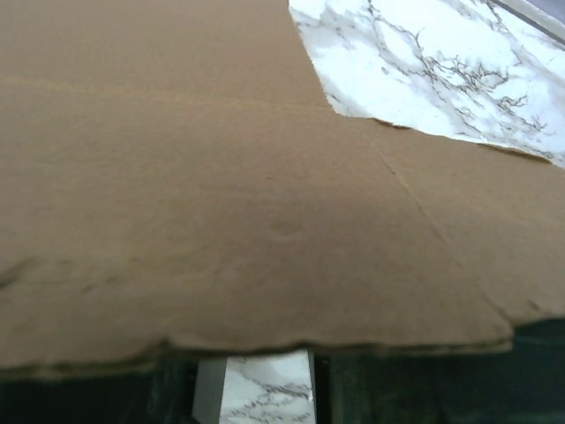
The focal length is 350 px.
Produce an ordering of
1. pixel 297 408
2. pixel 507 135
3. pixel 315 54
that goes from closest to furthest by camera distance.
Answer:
pixel 297 408, pixel 315 54, pixel 507 135

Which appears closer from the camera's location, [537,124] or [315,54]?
[315,54]

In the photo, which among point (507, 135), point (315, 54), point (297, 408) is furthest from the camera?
point (507, 135)

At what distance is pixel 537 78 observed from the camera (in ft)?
1.078

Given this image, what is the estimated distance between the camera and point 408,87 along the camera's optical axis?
0.295m

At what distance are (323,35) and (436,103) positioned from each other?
11.3 cm

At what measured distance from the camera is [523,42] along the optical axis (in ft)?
1.101

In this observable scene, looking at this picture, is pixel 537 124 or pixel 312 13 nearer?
pixel 312 13

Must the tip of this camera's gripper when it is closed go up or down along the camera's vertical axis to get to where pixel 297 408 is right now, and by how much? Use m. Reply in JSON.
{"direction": "down", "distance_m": 0.107}

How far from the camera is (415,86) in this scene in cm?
29.7

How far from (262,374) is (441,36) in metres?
0.323

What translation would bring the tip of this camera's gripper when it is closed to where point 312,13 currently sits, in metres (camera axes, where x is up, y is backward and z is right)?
(0.187, -0.142, 0.030)

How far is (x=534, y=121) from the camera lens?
31.6 cm

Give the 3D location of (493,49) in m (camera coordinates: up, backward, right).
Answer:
(0.156, -0.325, 0.198)

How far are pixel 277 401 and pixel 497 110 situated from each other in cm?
30.3

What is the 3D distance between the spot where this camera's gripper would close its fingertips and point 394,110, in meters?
0.198

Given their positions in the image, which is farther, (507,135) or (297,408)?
(507,135)

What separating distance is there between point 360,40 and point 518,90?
159mm

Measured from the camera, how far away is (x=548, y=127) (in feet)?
1.043

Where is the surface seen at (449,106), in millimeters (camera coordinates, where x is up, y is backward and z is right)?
(93, -300, 144)

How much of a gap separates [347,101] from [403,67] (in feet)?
0.218

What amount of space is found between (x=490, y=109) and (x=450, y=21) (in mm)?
93

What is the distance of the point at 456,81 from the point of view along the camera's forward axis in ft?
1.008

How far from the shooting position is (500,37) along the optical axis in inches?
13.01

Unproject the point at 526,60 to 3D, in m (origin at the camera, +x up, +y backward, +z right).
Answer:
(0.147, -0.331, 0.234)

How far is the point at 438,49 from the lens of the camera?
0.311 metres
